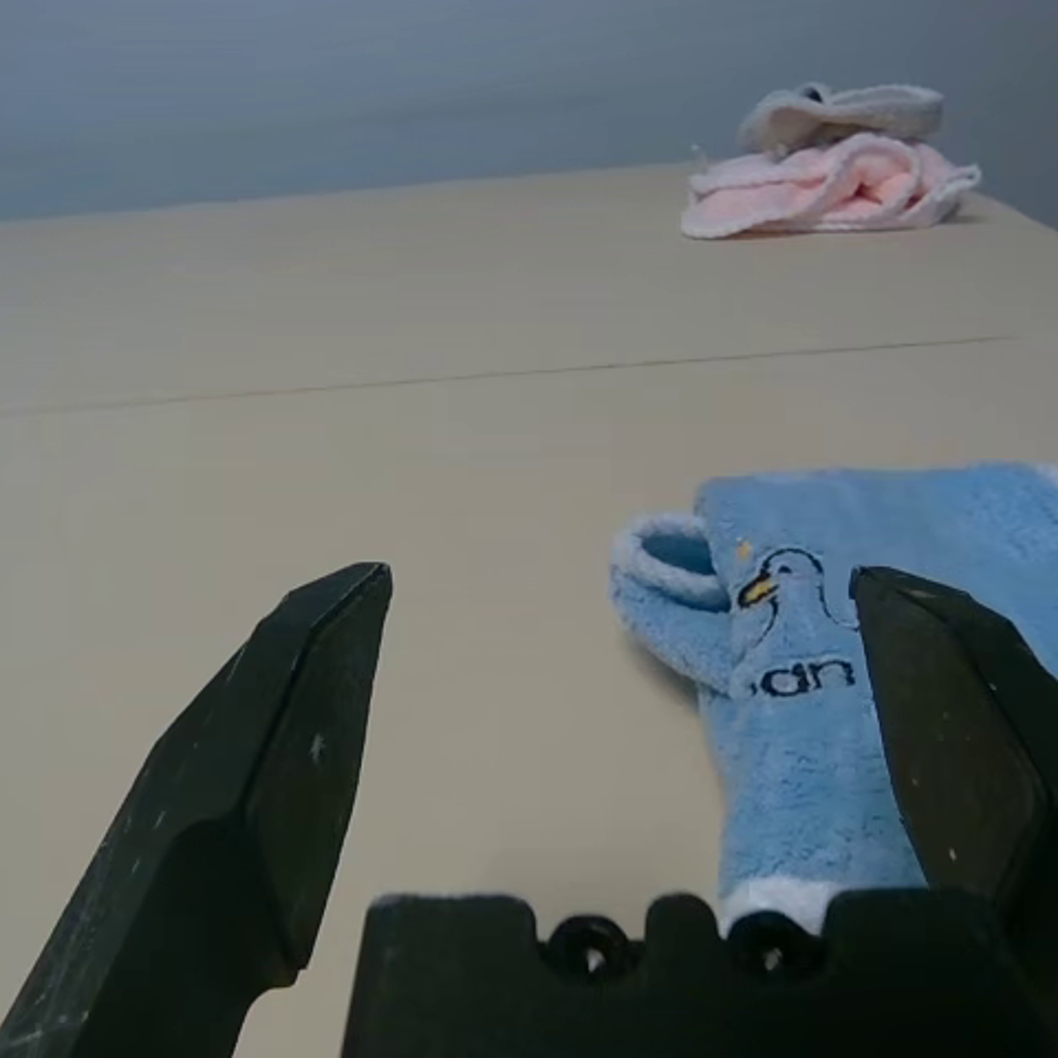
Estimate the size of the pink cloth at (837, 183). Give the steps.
Actual size ≈ 20.5 cm
Edges: (691, 190), (979, 177)
Apparent size = √((979 - 691)² + (190 - 177)²) = 288 px
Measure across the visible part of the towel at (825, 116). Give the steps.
Actual size ≈ 14.7 cm
Edges: (740, 128), (943, 100)
Apparent size = √((943 - 740)² + (128 - 100)²) = 205 px
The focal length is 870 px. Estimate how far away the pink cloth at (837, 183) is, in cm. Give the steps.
Distance from the camera = focal length · actual size / apparent size = 870 · 20.5 / 288 = 61.9 cm
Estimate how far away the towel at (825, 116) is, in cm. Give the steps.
Distance from the camera = focal length · actual size / apparent size = 870 · 14.7 / 205 = 62.4 cm
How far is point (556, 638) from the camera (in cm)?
25.6
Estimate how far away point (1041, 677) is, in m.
0.090
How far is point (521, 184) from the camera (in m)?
0.925
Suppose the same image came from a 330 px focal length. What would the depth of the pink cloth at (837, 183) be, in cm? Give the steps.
Distance from the camera = focal length · actual size / apparent size = 330 · 20.5 / 288 = 23.5 cm
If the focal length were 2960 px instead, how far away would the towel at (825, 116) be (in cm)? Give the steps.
Distance from the camera = focal length · actual size / apparent size = 2960 · 14.7 / 205 = 212.3 cm
